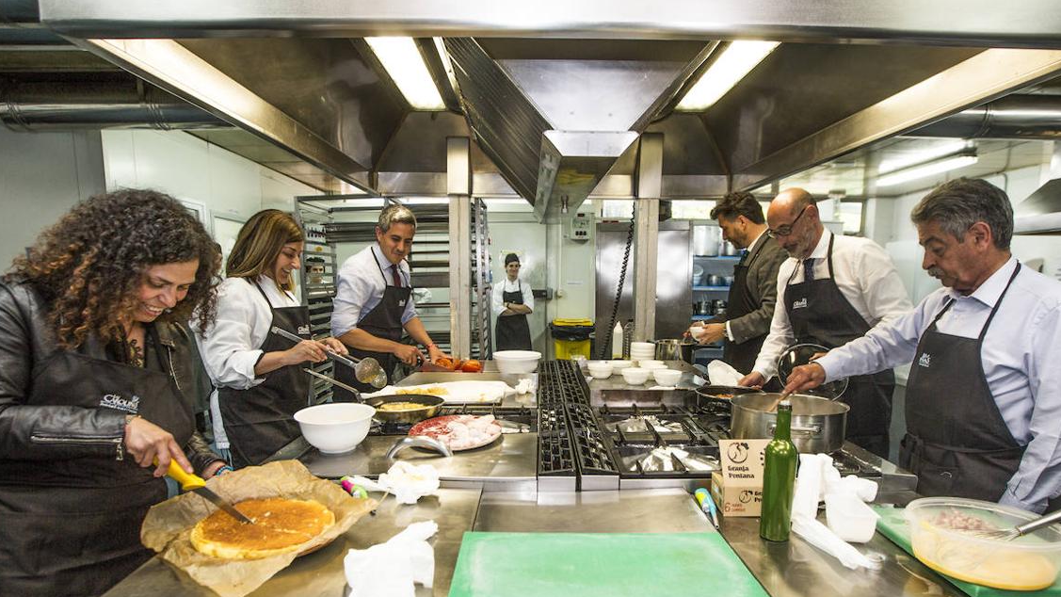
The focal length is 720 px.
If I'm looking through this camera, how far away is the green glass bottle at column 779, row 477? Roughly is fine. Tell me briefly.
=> 1.3 m from the camera.
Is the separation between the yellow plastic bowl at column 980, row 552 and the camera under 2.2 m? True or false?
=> True.
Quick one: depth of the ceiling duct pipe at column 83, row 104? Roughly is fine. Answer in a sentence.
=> Its depth is about 3.2 m.
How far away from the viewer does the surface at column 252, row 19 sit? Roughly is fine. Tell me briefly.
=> About 1.1 m.
